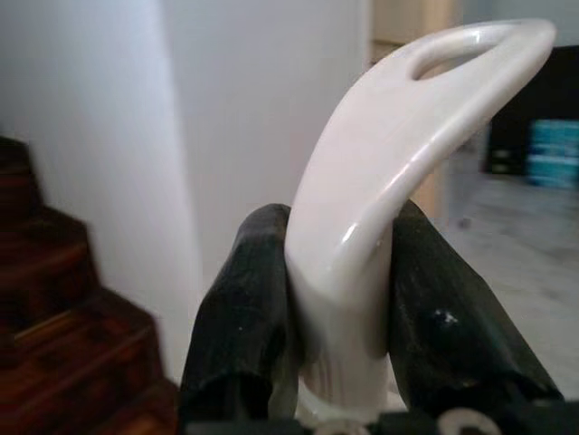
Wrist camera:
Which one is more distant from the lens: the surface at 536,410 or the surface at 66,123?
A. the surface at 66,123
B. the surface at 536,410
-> A.
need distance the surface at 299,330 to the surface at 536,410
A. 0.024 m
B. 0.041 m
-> B.
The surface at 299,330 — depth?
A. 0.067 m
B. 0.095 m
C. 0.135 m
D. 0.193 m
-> A.
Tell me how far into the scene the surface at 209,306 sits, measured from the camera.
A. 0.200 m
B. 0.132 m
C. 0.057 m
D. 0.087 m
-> C.
